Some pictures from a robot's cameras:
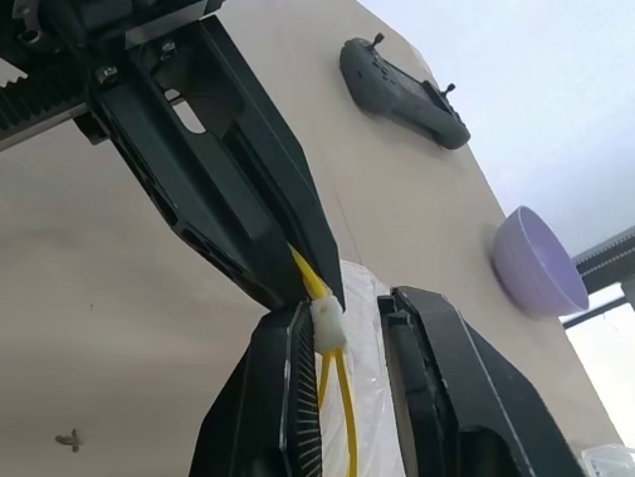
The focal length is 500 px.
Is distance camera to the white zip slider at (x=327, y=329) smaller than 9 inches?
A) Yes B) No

A) Yes

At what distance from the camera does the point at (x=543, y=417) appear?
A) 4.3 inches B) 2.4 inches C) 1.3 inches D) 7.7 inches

B) 2.4 inches

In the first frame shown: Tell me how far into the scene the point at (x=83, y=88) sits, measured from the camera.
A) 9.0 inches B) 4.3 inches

B) 4.3 inches

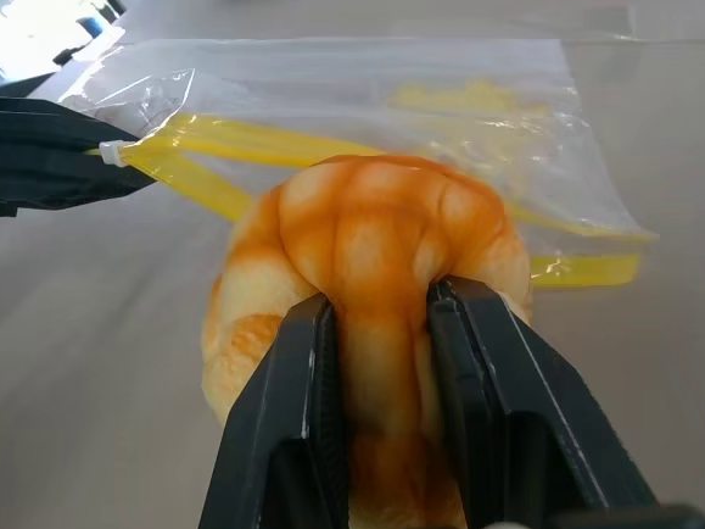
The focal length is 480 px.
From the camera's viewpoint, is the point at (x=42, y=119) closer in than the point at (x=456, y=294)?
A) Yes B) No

B) No

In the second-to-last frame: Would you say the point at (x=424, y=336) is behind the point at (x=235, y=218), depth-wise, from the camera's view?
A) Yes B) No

B) No

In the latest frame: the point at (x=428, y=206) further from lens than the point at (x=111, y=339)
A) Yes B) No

B) No

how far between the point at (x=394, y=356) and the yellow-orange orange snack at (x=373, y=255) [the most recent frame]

0.7 inches

